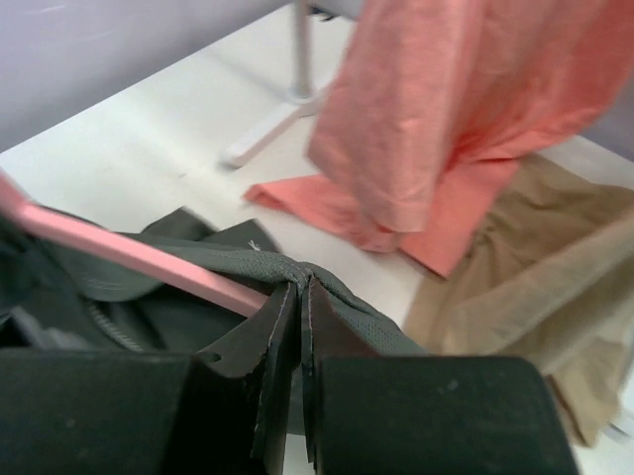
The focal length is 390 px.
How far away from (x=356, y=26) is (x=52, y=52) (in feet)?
1.950

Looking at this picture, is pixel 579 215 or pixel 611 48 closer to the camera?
pixel 611 48

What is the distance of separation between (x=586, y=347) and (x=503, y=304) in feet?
0.533

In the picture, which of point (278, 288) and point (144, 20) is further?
point (144, 20)

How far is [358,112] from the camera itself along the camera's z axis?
272 millimetres

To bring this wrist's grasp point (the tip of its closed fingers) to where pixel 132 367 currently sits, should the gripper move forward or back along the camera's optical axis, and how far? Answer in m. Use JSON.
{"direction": "back", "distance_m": 0.116}

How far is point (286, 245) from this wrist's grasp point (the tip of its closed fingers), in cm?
36.2

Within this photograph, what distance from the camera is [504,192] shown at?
51.0 centimetres

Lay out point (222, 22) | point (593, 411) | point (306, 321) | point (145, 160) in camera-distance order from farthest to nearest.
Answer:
point (222, 22) > point (145, 160) > point (593, 411) > point (306, 321)

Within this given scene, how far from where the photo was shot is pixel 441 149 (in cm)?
29.6

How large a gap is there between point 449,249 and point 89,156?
21.77 inches

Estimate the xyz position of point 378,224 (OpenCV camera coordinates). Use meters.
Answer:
(0.052, -0.016, 0.328)

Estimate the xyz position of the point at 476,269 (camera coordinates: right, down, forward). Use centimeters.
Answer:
(19.0, 3.1, 46.0)

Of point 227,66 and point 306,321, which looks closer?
point 306,321

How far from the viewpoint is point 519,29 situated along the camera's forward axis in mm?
319

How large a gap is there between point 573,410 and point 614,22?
1.317 ft

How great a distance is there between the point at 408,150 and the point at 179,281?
0.596 feet

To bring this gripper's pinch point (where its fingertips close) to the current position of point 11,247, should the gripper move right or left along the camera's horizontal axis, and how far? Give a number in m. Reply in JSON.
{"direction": "left", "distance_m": 0.148}

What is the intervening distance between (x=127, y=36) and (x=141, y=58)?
0.047 m

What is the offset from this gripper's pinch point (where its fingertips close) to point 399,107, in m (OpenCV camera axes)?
(0.059, -0.104, 0.100)

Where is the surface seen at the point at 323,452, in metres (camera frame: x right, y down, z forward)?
(0.000, 0.016, 0.030)

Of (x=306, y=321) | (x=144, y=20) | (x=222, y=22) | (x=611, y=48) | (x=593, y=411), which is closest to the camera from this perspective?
(x=306, y=321)

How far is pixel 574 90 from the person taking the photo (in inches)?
18.29

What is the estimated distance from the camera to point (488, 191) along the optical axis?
0.497 meters

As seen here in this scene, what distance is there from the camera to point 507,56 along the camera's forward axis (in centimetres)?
34.3

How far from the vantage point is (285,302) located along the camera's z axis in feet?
0.376

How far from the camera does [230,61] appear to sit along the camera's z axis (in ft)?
2.389
